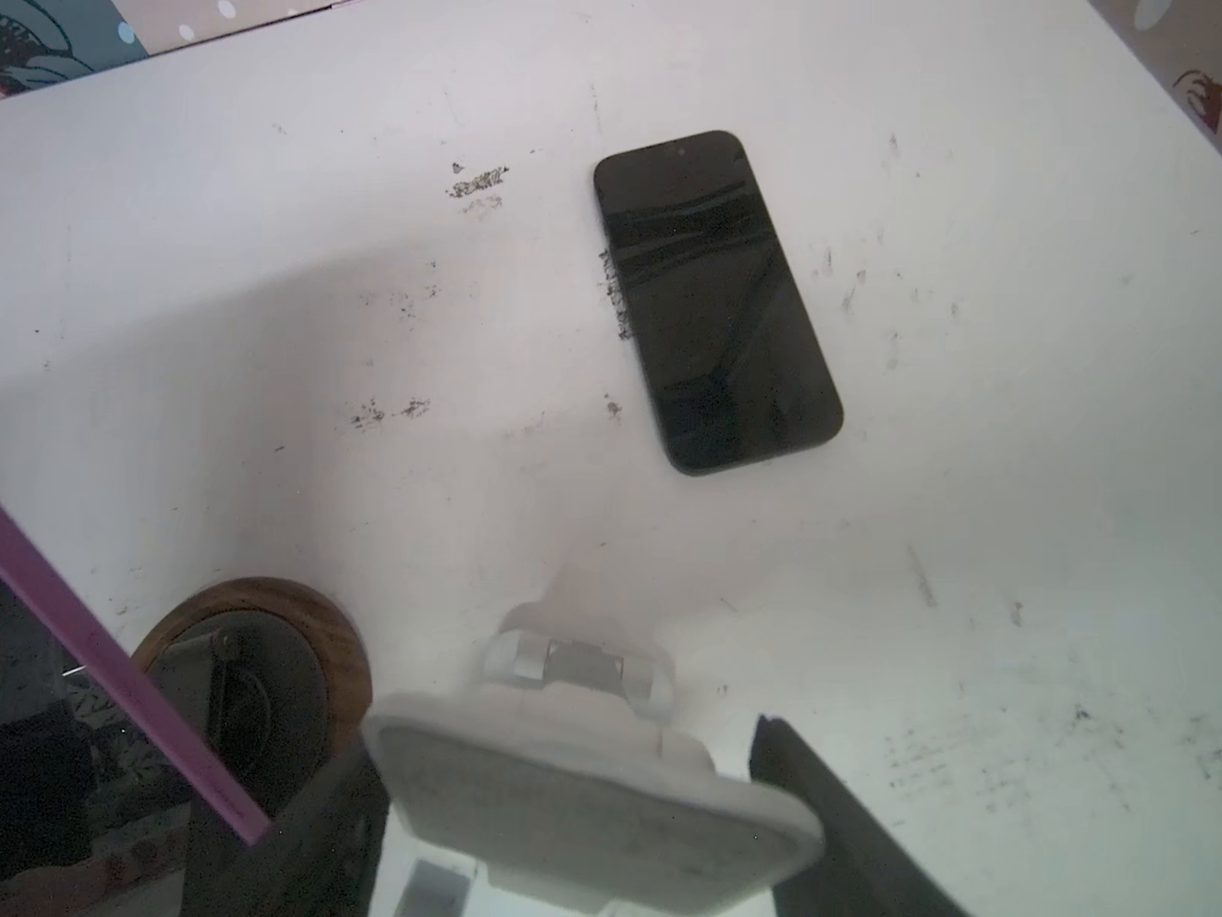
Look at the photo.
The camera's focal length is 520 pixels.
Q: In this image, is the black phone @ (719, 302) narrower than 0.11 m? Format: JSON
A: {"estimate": true}
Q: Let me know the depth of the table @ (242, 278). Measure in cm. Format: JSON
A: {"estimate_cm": 24.2}
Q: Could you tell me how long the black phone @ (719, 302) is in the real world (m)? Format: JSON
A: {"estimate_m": 0.149}
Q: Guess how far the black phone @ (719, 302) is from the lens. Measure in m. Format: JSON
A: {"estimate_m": 0.220}
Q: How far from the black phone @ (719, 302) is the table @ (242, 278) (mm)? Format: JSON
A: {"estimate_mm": 220}
